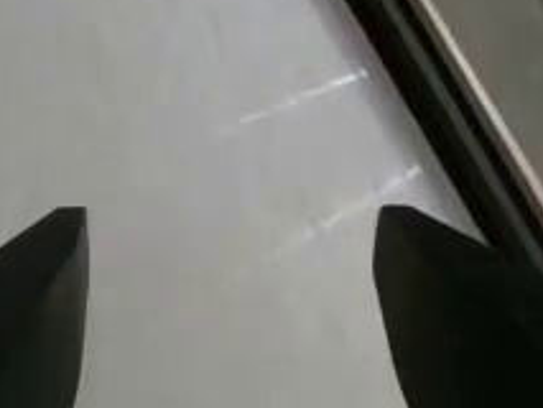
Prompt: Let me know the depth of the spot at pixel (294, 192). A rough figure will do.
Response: 33 centimetres

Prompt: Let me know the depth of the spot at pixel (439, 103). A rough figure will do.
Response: 36 centimetres

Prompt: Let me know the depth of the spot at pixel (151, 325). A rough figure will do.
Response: 30 centimetres

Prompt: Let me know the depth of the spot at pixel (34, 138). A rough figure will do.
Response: 30 centimetres

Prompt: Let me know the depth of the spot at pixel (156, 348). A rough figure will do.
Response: 30 centimetres

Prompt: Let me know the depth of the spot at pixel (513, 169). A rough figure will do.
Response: 37 centimetres

